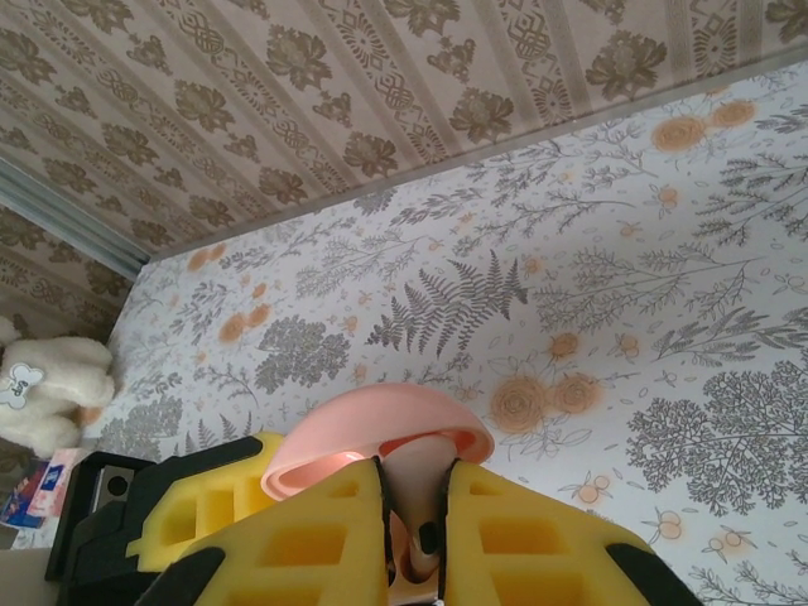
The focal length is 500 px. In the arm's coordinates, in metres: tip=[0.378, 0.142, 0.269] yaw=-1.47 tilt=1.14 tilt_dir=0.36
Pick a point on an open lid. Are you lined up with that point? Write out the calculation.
Open lid: pixel (366, 429)
Going straight down, the gripper lands at: (413, 490)
Gap right in the image ≈ -0.005 m
Gap up in the image ≈ 0.010 m
Image right, in the arm's axes = (cos(yaw), sin(yaw)) = (cos(-1.47), sin(-1.47)) = (0.101, -0.995)
Image up, in the arm's axes = (-sin(yaw), cos(yaw)) = (0.995, 0.101)
Move = gap right × image right + gap up × image up = -0.005 × (0.101, -0.995) + 0.010 × (0.995, 0.101) = (0.009, 0.006) m
Goal = tip + move = (0.378, 0.142) + (0.009, 0.006) = (0.387, 0.148) m
Distance to move = √(0.009² + 0.006²) = 0.011 m
Lined up (within 0.02 m)? 0.011 < 0.02, so yes
